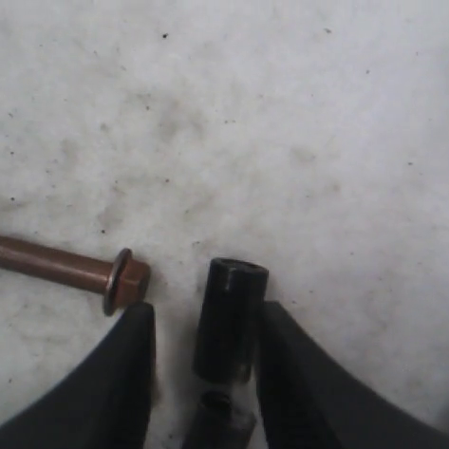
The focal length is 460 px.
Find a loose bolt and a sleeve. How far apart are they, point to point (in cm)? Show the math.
Loose bolt: pixel (24, 261), depth ≈ 13.8 cm
Sleeve: pixel (231, 309), depth ≈ 13.3 cm
Gap across the image ≈ 6.2 cm
Depth gap = 13.8 − 13.3 = 0.5 cm
Straight-line distance = √(gap across the image² + depth gap²) = √(6.2² + 0.5²) = 6.2 cm
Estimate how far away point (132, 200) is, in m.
0.15
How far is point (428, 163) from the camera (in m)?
0.15
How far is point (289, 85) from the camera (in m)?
0.15
